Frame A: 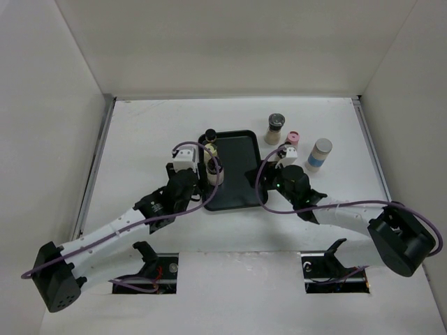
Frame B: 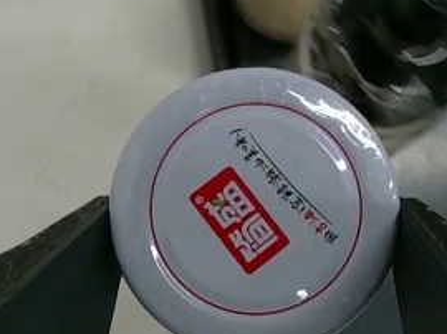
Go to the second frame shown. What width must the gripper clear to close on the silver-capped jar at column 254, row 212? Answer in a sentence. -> The silver-capped jar at column 254, row 212 has a width of 6.0 cm.
